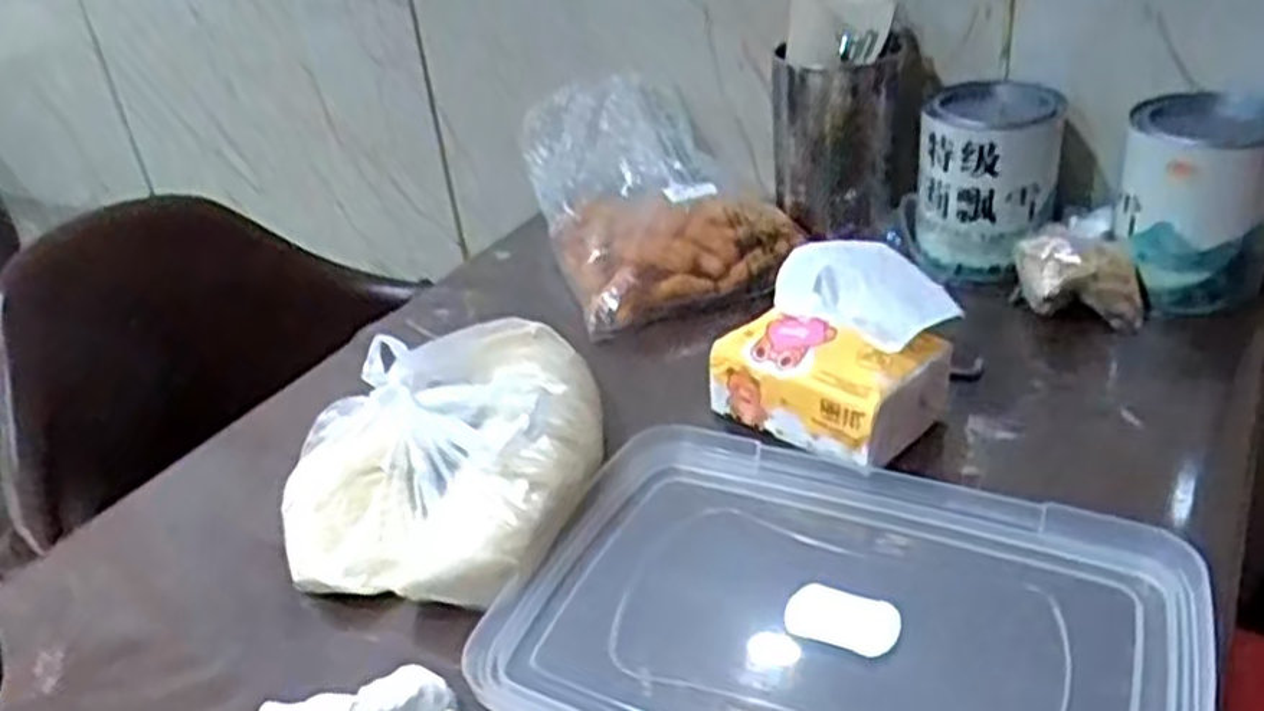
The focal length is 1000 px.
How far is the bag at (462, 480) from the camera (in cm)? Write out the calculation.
Opposite edges: (295, 463), (601, 463)
True size ≈ 17.7 cm
Apparent size = 601 − 295 = 306 px
Distance from the camera = focal length × true size ÷ apparent size = 1000 × 17.7 ÷ 306 = 57.8 cm
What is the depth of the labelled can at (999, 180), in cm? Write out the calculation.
Opposite edges: (990, 80), (990, 280)
True size ≈ 15.1 cm
Apparent size = 280 − 80 = 200 px
Distance from the camera = focal length × true size ÷ apparent size = 1000 × 15.1 ÷ 200 = 75.5 cm
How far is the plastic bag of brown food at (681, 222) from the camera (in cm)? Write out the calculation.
Opposite edges: (621, 75), (700, 306)
True size ≈ 20.3 cm
Apparent size = √((700 − 621)² + (306 − 75)²) = 244 px
Distance from the camera = focal length × true size ÷ apparent size = 1000 × 20.3 ÷ 244 = 83.2 cm
